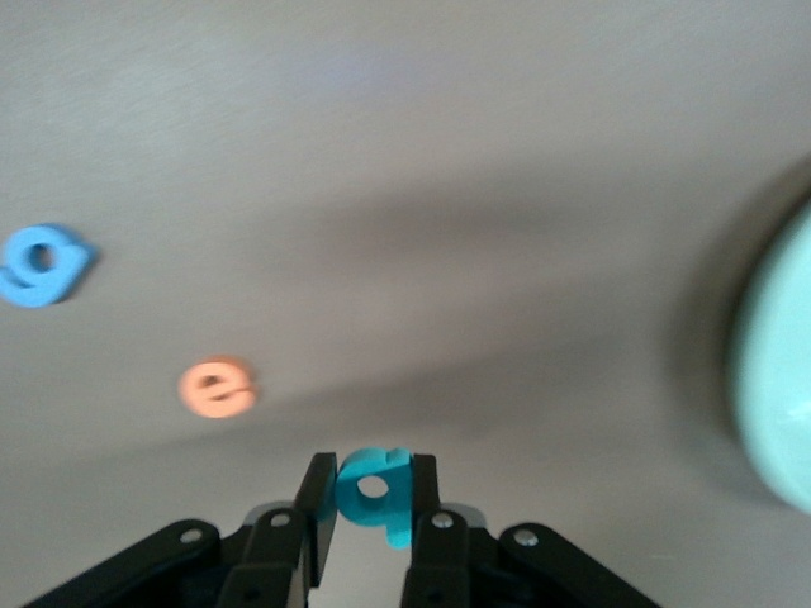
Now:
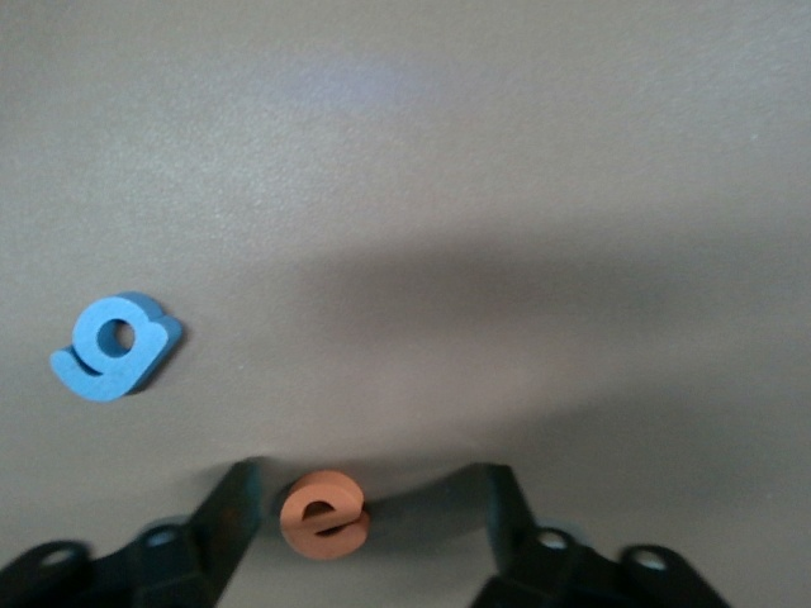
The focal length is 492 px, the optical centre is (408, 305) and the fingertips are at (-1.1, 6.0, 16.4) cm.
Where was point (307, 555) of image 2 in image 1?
[200, 414]
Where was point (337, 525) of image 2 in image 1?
[229, 392]
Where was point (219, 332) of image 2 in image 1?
[128, 253]
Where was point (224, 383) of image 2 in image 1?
[135, 292]
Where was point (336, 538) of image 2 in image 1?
[227, 401]
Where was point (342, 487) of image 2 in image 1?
[234, 365]
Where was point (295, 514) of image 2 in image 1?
[192, 385]
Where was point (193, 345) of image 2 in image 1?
[106, 263]
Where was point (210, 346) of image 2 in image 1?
[121, 264]
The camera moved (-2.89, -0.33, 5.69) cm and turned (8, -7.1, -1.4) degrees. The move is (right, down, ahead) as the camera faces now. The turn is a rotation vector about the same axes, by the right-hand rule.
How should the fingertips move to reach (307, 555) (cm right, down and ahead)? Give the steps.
Same point in image 1: (200, 414)
Lens distortion: small
With the camera's turn undone = (200, 414) rotated by (-8, 7.1, 1.4) degrees = (259, 478)
Disparity in y = 478 - 555 = -77 px
Pixels from centre = 478 - 305 = 173 px
Depth = (focal length · move down - pixels from centre · move ahead) / disparity = (492 · (-0.33) - 173 · 5.69) / (-77) = (-162.36 - 984.37) / (-77) = -1146.73 / (-77) = 14.9 cm
Right of the camera = (x - centre x) · depth / focal length = (307 - 408) · 14.9 / 492 = -3.1 cm
Down from the camera = (y - centre y) · depth / focal length = (555 - 305) · 14.9 / 492 = 7.6 cm
Offset = (right, down, depth) - fingertips = (-3.1, 7.6, 14.9) - (-1.1, 6.0, 16.4) = (-2.0, 1.6, -1.5) cm
Between the fingers? maybe
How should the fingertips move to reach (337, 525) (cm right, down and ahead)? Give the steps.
Same point in image 1: (229, 392)
Lens distortion: small
With the camera's turn undone = (229, 392) rotated by (-8, 7.1, 1.4) degrees = (288, 457)
Disparity in y = 457 - 525 = -68 px
Pixels from centre = 457 - 305 = 152 px
Depth = (focal length · move down - pixels from centre · move ahead) / disparity = (492 · (-0.33) - 152 · 5.69) / (-68) = (-162.36 - 864.88) / (-68) = -1027.24 / (-68) = 15.1 cm
Right of the camera = (x - centre x) · depth / focal length = (337 - 408) · 15.1 / 492 = -2.2 cm
Down from the camera = (y - centre y) · depth / focal length = (525 - 305) · 15.1 / 492 = 6.8 cm
Offset = (right, down, depth) - fingertips = (-2.2, 6.8, 15.1) - (-1.1, 6.0, 16.4) = (-1.1, 0.8, -1.3) cm
Between the fingers? yes
